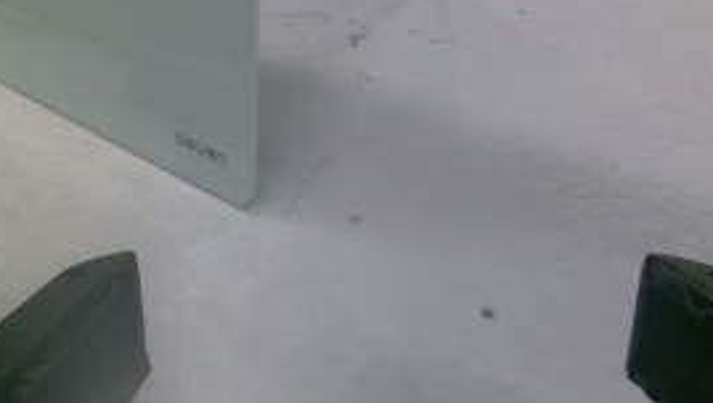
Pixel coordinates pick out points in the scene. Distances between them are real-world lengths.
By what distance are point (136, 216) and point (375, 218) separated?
0.074 m

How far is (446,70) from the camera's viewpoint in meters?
0.207

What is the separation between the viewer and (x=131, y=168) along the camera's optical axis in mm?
191

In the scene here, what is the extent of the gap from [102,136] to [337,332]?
0.118 metres

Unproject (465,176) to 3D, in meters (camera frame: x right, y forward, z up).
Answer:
(0.032, 0.174, 0.007)

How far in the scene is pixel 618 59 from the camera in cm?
20.1

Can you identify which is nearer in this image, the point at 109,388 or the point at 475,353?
the point at 109,388

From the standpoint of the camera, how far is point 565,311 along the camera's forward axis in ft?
0.463

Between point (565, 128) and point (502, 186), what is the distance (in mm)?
32

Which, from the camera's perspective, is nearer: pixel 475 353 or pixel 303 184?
pixel 475 353

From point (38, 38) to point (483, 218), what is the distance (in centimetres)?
16.5

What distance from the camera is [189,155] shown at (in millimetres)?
177

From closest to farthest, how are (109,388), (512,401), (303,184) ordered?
(109,388)
(512,401)
(303,184)

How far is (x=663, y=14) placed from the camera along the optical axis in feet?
0.700

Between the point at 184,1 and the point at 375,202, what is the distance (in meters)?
0.075

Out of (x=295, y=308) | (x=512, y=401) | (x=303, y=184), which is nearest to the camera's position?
(x=512, y=401)

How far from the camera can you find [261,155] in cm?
18.9

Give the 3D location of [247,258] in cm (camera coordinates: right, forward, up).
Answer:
(-3.1, 16.2, -1.6)

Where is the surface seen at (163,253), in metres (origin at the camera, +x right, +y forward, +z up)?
(-0.057, 0.166, -0.015)

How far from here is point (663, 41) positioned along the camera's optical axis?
0.670 ft

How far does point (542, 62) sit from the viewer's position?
20.4 centimetres

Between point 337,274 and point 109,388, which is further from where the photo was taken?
point 337,274

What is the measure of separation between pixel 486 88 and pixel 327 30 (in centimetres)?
7.1
